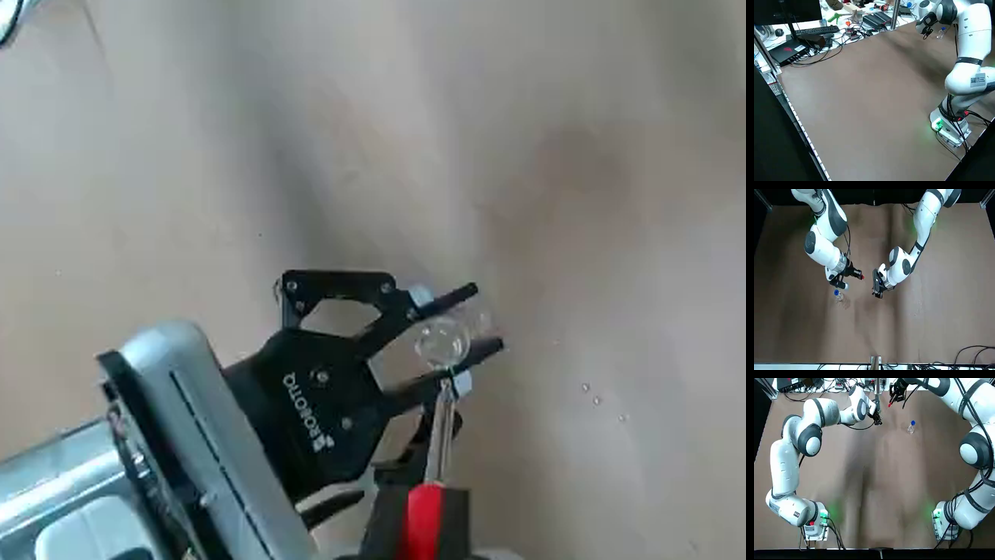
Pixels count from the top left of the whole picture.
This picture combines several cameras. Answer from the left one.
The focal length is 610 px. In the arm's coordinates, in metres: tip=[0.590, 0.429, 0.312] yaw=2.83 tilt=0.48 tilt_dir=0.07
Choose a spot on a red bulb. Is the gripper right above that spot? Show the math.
Red bulb: pixel (420, 549)
Going straight down, the gripper lands at: (644, 267)
Error right in the image ≈ 0.011 m, ignoring height (the point only appears left of the landing spot because of the viewpoint)
Error up in the image ≈ 0.009 m, ignoring height (the point only appears below the landing spot because of the viewpoint)
Image right, in the arm's axes = (cos(yaw), sin(yaw)) = (cos(2.83), sin(2.83)) = (-0.952, 0.307)
Image up, in the arm's axes = (-sin(yaw), cos(yaw)) = (-0.307, -0.952)
Move = error right × image right + error up × image up = 0.011 × (-0.952, 0.307) + 0.009 × (-0.307, -0.952) = (-0.013, -0.005) m
Target = tip + move = (0.590, 0.429) + (-0.013, -0.005) = (0.577, 0.424) m
Distance to move = √((-0.013)² + (-0.005)²) = 0.014 m
Lined up (within 0.02 m)? 0.014 < 0.02, so yes
